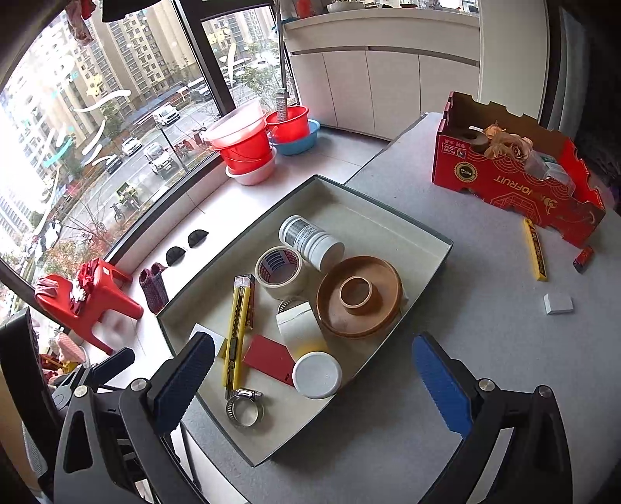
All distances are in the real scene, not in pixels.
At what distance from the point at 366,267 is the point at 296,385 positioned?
13.0 cm

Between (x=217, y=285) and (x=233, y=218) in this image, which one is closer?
(x=217, y=285)

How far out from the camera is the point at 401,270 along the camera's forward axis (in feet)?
0.822

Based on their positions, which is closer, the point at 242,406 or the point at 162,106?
the point at 242,406

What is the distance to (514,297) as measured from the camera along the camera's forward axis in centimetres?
20.0

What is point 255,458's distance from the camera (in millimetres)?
154

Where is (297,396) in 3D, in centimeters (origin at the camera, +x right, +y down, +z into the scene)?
(-1.5, 12.3, 20.0)

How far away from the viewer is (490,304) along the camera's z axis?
0.205 metres

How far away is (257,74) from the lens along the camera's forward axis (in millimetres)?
1174

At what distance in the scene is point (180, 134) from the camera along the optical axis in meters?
1.119

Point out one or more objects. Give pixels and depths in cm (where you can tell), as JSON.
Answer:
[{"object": "red cardboard box", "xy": [516, 182]}, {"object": "tray", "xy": [388, 211], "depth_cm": 26.0}, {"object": "small white block", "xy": [557, 303]}]

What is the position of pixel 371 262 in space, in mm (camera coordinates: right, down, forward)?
(57, -3, 228)

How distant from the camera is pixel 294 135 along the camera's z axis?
4.271 feet

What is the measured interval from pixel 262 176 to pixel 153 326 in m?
1.000

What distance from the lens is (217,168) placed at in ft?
4.394

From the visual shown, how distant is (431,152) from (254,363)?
0.426 meters

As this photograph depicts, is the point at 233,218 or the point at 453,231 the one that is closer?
the point at 453,231

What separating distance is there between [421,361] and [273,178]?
137.1 cm
